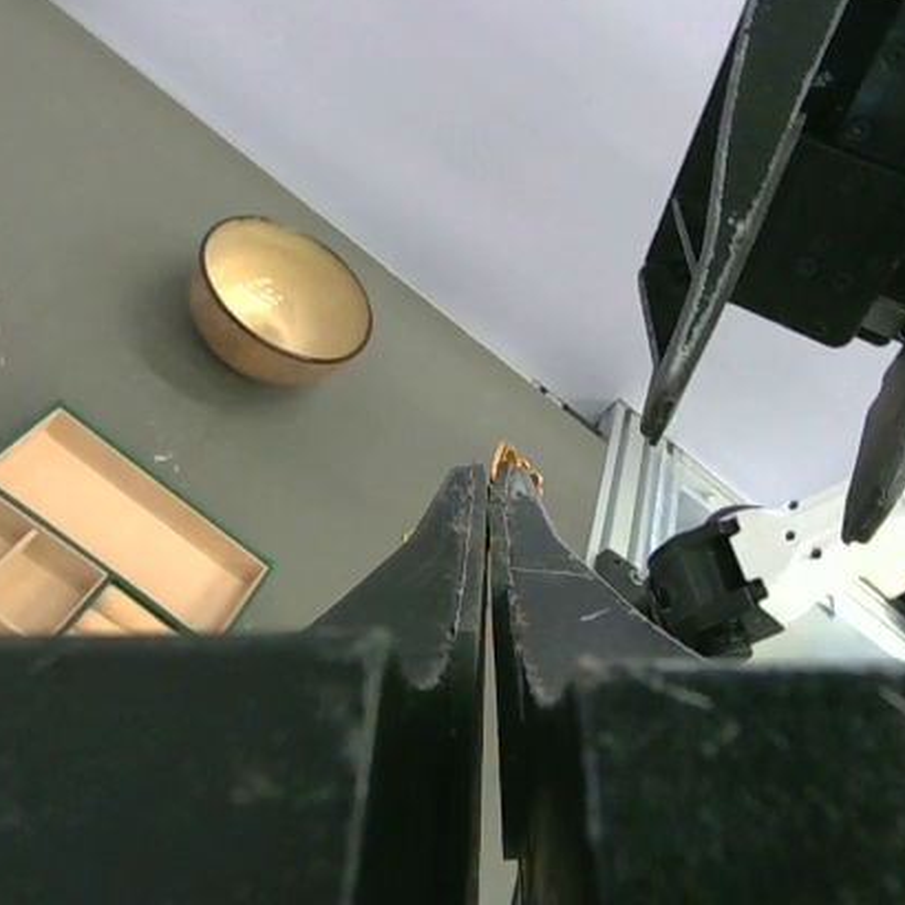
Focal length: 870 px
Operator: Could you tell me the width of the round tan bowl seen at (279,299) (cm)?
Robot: 12.9 cm.
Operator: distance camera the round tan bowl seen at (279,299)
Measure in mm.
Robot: 644 mm.
